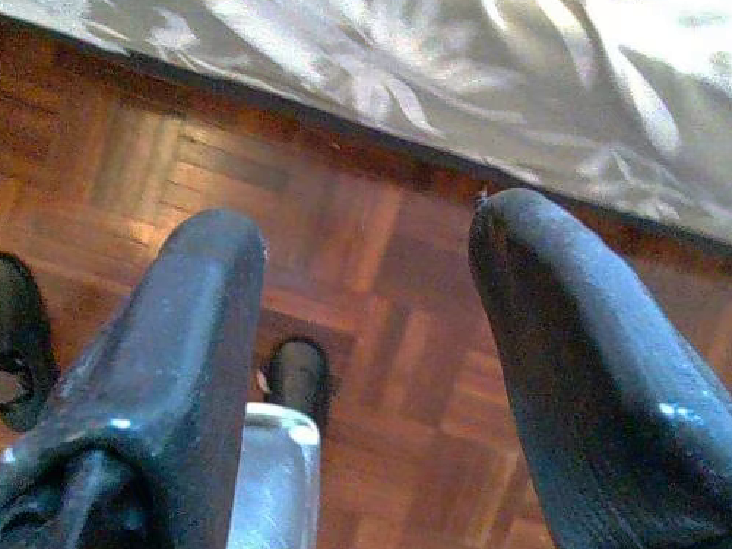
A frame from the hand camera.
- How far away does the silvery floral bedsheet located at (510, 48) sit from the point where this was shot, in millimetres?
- The silvery floral bedsheet located at (510, 48) appears at a camera distance of 312 mm.
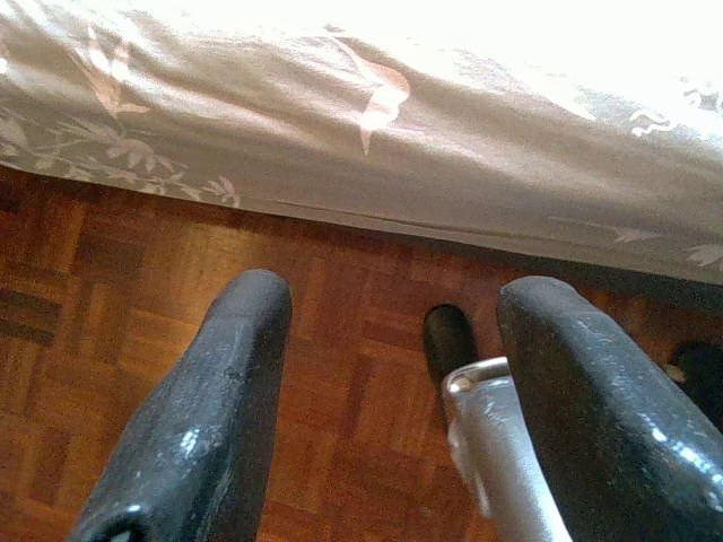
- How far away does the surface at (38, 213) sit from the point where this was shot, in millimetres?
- The surface at (38, 213) appears at a camera distance of 778 mm.
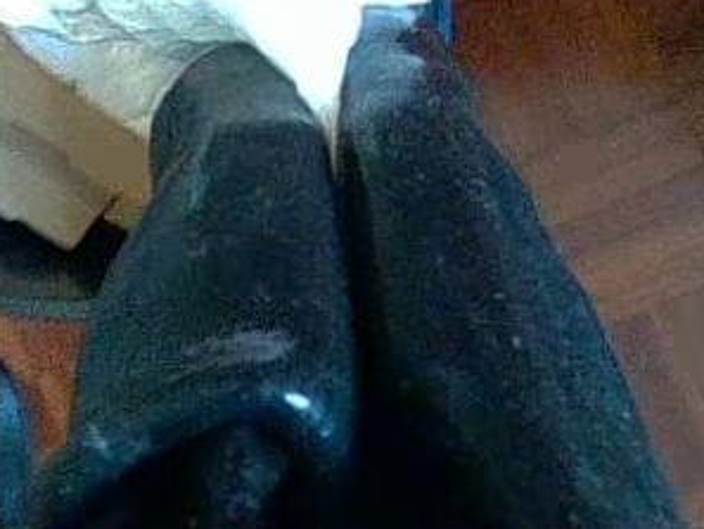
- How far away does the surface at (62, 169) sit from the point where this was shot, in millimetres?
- The surface at (62, 169) appears at a camera distance of 520 mm.
